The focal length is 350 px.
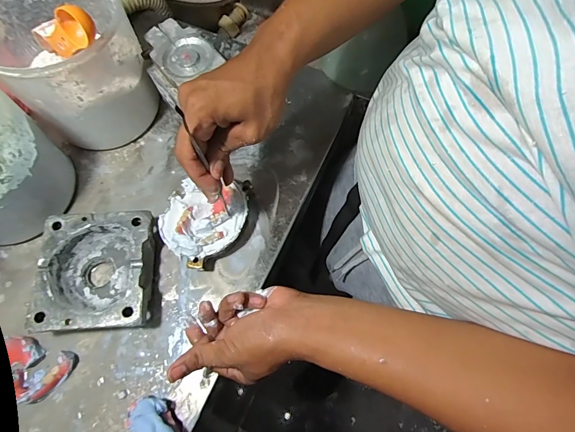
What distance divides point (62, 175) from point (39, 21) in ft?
0.621

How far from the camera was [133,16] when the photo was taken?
1.803 feet

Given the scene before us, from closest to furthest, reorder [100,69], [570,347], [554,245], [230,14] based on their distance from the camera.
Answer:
[554,245], [570,347], [100,69], [230,14]

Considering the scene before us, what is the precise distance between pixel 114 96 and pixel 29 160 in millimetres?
113

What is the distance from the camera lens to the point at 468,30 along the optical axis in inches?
8.92

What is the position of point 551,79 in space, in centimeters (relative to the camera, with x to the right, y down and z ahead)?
(13.7, -7.1, 18.3)

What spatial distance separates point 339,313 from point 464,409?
113 mm

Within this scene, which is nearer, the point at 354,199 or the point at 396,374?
the point at 396,374

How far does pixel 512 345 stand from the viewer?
0.876 feet

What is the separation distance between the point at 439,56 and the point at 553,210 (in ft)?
0.408

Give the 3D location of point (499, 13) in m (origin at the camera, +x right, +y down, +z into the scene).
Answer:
(0.132, -0.126, 0.220)

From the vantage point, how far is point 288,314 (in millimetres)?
316

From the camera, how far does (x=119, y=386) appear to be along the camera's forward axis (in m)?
0.373

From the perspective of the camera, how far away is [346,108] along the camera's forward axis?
501 millimetres

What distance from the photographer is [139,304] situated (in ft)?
1.206

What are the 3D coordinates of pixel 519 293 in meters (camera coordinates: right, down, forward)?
(0.162, 0.054, 0.246)

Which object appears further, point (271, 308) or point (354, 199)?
point (354, 199)

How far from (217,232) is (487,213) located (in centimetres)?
27.5

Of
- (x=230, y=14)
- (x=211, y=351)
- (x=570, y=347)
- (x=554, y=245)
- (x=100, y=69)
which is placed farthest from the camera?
(x=230, y=14)

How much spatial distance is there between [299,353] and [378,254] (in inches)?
5.41

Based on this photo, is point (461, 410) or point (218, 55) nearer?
point (461, 410)

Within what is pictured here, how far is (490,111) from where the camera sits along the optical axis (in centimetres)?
22.3

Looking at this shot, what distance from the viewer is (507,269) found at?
24.6cm
